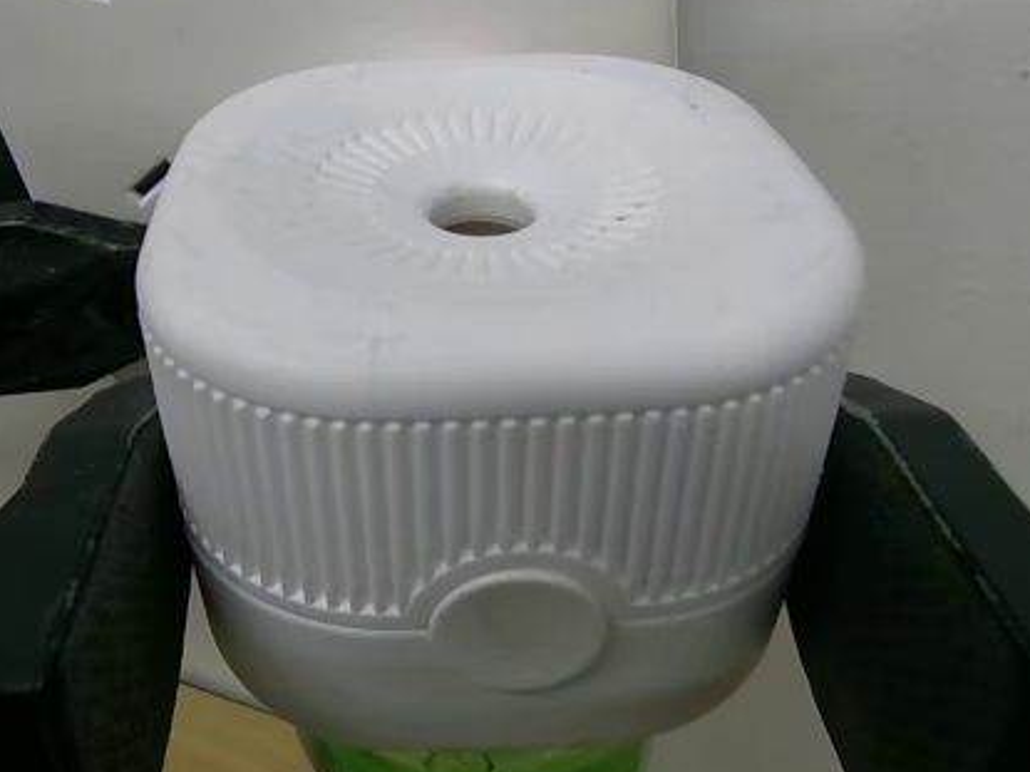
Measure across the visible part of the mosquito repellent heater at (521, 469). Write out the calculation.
Actual span ≈ 4.9 cm
Opposite edges: (177, 469), (817, 469)
Apparent span = 817 − 177 = 640 px
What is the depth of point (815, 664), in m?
0.084
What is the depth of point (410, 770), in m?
0.093
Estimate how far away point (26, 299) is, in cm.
12.5
